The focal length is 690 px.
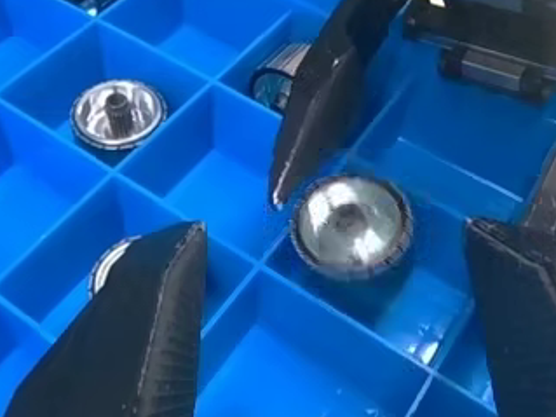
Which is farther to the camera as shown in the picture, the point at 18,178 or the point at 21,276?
the point at 18,178

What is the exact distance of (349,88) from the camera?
0.212m

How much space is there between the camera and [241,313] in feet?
0.693

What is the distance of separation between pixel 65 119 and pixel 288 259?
0.110 metres

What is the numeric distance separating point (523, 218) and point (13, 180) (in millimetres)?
176

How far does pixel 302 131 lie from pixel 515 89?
63 mm

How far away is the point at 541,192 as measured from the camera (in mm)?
171

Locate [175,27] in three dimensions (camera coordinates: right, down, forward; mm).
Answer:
(-45, -79, 298)

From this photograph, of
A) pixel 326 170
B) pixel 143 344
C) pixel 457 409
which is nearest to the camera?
pixel 143 344

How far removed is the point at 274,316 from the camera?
0.216m

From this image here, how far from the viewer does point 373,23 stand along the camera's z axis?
8.29 inches

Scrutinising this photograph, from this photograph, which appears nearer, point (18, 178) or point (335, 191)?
point (335, 191)

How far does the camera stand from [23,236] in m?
0.239

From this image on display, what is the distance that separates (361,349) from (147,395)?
139 mm

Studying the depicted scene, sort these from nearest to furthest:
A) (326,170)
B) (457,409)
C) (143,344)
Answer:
(143,344) < (457,409) < (326,170)

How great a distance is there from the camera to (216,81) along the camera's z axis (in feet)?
0.797

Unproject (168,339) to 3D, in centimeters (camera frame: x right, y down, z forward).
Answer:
(-1.2, 1.5, 7.8)

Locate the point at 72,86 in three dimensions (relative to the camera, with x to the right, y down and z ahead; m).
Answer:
(-0.080, -0.047, 0.265)

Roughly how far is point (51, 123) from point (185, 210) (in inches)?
2.62

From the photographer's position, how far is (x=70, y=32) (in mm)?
272

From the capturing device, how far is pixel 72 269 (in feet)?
0.728

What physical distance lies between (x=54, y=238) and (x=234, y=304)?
59 millimetres

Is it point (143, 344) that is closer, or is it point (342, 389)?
point (143, 344)
